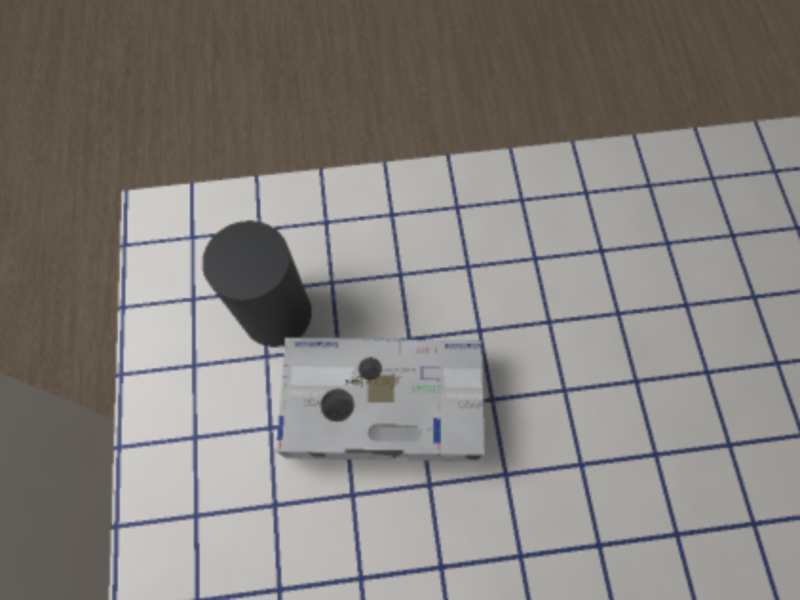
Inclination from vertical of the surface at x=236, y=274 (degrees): 90
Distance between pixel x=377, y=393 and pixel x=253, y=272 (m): 0.101
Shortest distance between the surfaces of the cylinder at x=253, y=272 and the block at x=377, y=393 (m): 0.007
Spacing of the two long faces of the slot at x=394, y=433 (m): 0.010
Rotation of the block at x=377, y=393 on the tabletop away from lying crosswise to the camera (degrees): 1
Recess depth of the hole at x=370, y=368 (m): 0.025
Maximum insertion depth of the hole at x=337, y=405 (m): 0.030
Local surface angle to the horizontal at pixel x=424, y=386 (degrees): 0
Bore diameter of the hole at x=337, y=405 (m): 0.020
